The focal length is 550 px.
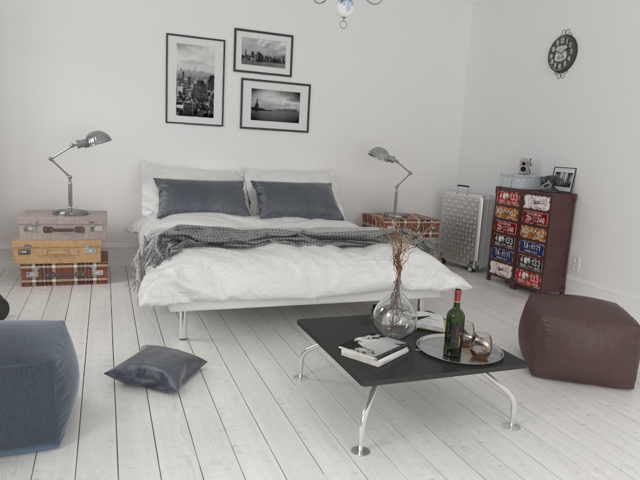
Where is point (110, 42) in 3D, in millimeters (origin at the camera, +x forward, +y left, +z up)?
(4945, 1871, 1765)

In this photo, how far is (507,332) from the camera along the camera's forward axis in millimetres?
3881

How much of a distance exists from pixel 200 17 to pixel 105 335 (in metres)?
3.22

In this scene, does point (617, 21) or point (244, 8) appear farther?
point (244, 8)

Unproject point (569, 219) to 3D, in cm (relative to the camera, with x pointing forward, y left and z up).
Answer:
(484, -218, 18)

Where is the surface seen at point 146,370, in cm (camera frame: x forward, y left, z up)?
(268, 84, -63)

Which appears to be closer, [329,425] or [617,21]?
[329,425]

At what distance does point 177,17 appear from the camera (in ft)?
16.8

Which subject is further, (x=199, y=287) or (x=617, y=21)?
(x=617, y=21)

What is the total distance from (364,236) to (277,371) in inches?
55.5

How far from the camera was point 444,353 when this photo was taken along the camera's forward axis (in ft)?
8.18

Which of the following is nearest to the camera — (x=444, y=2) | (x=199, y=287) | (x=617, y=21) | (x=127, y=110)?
(x=199, y=287)

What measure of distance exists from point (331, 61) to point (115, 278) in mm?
3015

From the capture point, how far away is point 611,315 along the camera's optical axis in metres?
3.02

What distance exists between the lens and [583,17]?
4757 millimetres

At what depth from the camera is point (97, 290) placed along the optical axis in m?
4.40

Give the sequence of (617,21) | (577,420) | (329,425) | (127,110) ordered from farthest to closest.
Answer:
(127,110)
(617,21)
(577,420)
(329,425)

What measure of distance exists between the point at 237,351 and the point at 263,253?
2.18 feet

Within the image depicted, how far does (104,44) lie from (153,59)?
43 cm

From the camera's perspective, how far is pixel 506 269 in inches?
208

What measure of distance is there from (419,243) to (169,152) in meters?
2.60

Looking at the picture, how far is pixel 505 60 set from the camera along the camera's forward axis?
18.7 feet

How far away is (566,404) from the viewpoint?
2.78 meters
